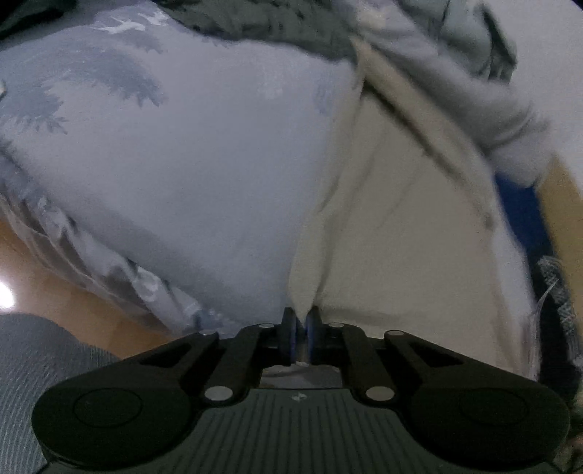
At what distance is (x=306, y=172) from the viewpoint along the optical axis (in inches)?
8.89

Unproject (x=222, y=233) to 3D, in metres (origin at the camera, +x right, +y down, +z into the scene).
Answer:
(-0.049, -0.011, 0.172)

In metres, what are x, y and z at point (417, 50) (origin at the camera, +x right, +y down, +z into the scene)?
(0.335, -0.557, 0.554)

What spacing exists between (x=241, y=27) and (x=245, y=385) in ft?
1.293

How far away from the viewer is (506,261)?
1.803 feet

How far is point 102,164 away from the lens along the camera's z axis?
141 mm

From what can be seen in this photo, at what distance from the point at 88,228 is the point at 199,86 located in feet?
0.516

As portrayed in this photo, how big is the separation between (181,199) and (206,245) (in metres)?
0.035

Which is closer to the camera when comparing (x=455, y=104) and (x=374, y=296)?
(x=374, y=296)

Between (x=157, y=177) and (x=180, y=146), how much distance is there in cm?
3.3

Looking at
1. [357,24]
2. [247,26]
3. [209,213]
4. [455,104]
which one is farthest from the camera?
[455,104]

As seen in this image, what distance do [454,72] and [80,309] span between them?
1.131m

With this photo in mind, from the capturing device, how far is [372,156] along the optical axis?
28.9cm

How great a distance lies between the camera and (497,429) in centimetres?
3.6

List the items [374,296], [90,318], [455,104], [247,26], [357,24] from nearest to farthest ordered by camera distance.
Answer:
[374,296]
[247,26]
[90,318]
[357,24]
[455,104]

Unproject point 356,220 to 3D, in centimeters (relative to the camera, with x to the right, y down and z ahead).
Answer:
(5.3, -2.7, 24.2)

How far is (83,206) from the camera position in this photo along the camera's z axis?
13.7 centimetres

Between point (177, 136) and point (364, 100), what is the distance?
27.7cm

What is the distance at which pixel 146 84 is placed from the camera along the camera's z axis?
176mm

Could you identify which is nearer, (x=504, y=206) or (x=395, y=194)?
(x=395, y=194)

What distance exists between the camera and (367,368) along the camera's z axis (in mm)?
71

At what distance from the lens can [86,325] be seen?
0.412 m

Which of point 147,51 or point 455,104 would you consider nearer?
point 147,51
